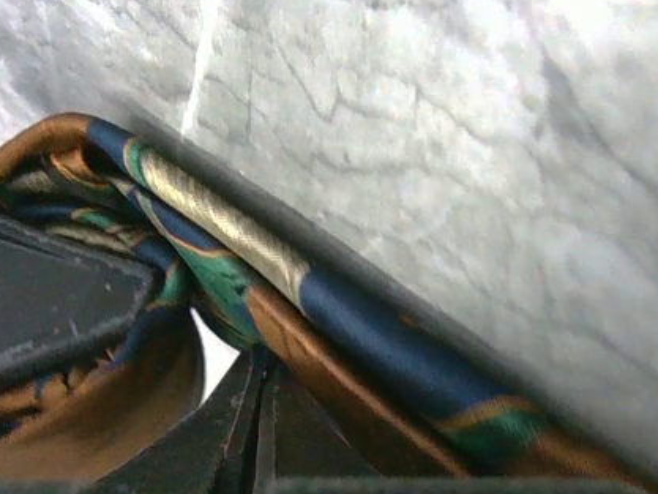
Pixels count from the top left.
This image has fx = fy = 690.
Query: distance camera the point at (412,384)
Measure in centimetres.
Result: about 9.2cm
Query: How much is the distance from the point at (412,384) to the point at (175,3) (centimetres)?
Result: about 5.9cm
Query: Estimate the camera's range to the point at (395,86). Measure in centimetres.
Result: about 6.9cm
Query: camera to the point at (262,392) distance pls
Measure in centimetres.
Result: about 11.5cm
